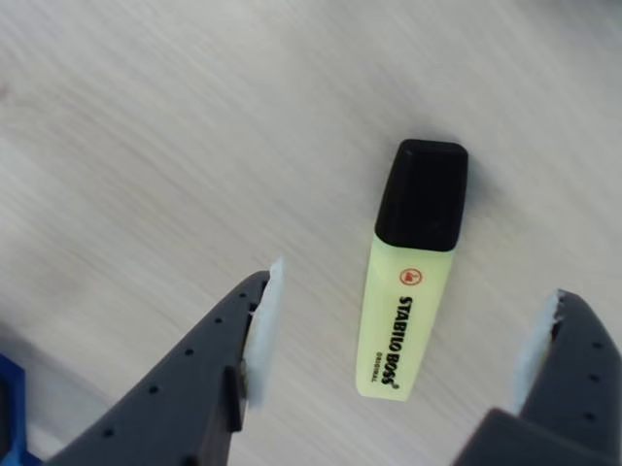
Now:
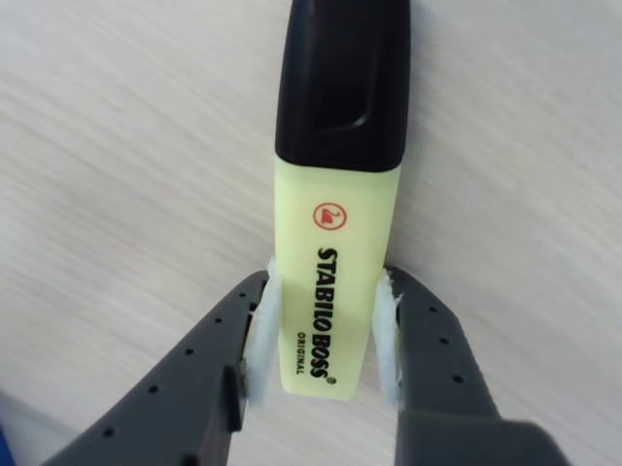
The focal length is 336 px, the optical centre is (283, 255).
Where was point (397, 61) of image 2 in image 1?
moved
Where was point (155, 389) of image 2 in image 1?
on the gripper
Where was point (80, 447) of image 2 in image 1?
on the gripper
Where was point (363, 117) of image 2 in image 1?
moved
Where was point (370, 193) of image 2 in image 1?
moved
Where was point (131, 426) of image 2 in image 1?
on the gripper
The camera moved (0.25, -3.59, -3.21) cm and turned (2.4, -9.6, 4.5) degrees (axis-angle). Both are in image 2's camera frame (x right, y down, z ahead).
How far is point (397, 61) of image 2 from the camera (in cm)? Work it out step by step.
Same point in image 1: it moved, so can't triangulate
Estimated depth ≈ 8.3 cm
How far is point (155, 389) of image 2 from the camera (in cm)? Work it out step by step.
Same point in image 1: it moves with the camera, so can't triangulate
Estimated depth ≈ 7.2 cm
